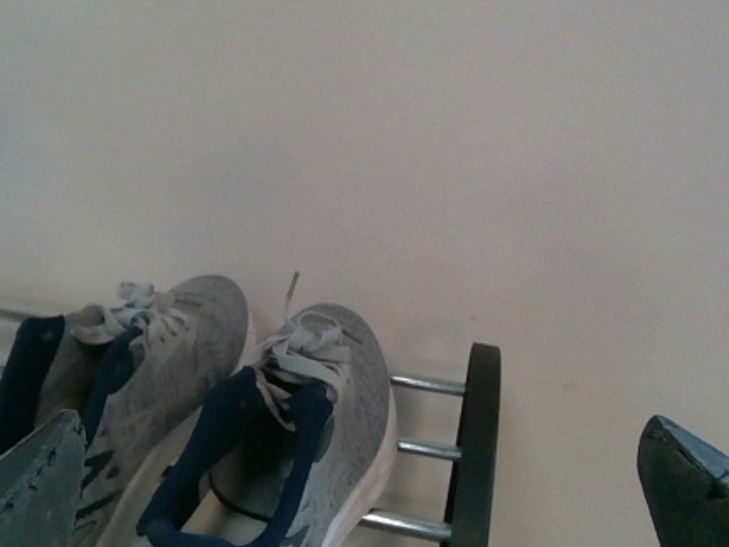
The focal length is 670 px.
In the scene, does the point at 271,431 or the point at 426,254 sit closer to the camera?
the point at 271,431

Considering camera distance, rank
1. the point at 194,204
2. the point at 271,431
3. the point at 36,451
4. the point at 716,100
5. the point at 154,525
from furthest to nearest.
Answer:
the point at 194,204 → the point at 716,100 → the point at 271,431 → the point at 154,525 → the point at 36,451

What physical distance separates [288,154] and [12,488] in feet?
1.308

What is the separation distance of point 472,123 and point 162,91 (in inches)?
8.21

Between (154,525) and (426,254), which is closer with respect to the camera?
(154,525)

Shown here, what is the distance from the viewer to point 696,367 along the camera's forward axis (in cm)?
49.4

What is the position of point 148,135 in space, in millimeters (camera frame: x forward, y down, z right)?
(468, -99, -154)

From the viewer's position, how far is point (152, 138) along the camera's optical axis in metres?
0.469

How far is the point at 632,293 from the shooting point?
472 millimetres

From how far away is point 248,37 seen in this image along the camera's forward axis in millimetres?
424

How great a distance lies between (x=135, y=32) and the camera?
43.3 cm

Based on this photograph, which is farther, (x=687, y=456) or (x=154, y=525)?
(x=154, y=525)

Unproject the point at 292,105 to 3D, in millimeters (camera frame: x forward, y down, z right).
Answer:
(441, -111, -48)

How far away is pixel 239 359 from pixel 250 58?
193 millimetres

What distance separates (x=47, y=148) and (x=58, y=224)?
6.4 centimetres

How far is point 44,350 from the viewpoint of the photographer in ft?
1.091

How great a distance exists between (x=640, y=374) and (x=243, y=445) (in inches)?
12.34

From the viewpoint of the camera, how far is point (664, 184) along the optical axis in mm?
432

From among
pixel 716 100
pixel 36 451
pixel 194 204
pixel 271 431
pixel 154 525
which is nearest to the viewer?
pixel 36 451

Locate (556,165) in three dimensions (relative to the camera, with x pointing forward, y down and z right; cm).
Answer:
(43.6, -6.8, 12.0)

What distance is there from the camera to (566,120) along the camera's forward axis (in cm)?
42.1

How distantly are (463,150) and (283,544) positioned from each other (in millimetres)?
275

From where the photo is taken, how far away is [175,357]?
340mm
